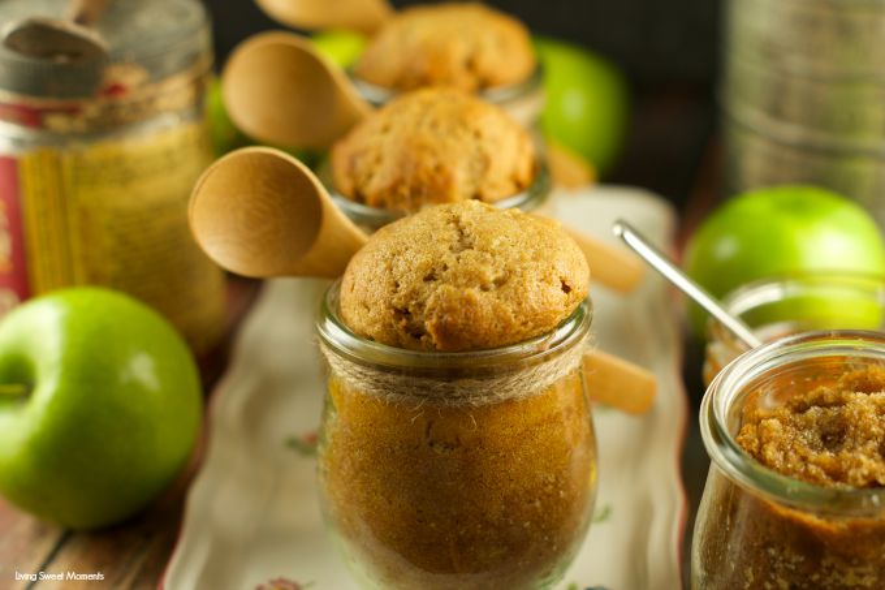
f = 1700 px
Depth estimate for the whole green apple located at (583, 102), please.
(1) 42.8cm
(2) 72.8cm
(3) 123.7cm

2

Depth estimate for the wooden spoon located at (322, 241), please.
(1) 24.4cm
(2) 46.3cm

2

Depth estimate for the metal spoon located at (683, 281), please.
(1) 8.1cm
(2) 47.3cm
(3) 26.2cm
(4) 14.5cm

2

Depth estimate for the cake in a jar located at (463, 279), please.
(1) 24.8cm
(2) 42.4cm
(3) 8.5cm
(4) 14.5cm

2

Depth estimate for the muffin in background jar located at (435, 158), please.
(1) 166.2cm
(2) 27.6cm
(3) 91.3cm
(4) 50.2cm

4

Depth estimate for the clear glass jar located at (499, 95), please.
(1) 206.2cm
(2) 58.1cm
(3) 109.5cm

2

